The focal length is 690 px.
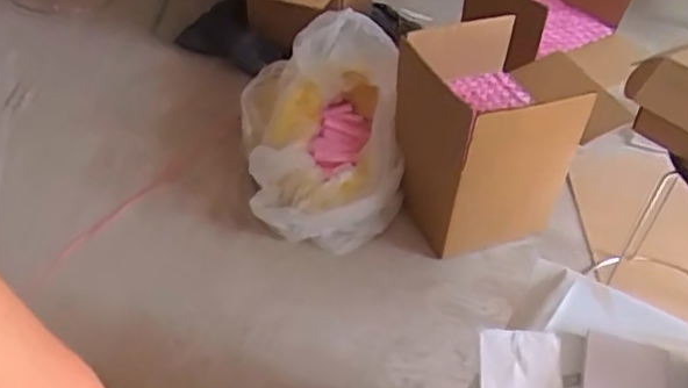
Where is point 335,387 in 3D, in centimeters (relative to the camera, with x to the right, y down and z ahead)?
(-1.7, 37.0, 129.0)

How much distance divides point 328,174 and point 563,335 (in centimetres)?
75.7

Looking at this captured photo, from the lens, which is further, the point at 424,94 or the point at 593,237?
the point at 593,237

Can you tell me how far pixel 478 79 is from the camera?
1459mm

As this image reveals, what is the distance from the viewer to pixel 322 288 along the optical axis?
1.441 m

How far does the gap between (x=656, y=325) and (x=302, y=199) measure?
80.2 centimetres

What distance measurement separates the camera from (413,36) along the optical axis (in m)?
1.334

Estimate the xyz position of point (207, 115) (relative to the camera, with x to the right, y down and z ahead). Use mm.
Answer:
(-352, -200, 1789)

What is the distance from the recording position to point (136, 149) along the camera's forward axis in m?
1.669

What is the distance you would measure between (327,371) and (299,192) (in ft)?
1.227

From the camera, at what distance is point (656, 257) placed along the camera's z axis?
145.6 centimetres

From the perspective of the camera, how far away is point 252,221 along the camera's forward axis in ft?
5.078

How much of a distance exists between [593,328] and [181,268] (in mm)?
998

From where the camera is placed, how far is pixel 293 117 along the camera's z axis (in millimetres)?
1580

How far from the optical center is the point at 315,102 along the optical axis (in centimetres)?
154.7

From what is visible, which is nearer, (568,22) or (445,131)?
(445,131)

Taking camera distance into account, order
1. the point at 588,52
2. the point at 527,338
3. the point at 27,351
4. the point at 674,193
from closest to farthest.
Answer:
the point at 27,351 → the point at 527,338 → the point at 674,193 → the point at 588,52

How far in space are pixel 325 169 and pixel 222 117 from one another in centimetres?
38.6

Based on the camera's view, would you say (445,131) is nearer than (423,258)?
Yes

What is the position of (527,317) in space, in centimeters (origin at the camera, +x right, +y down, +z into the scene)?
(21.6, 14.6, 80.0)

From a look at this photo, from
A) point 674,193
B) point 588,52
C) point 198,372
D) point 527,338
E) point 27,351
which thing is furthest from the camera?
point 588,52

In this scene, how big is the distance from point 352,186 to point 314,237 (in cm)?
13.6

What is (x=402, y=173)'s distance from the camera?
1.478m
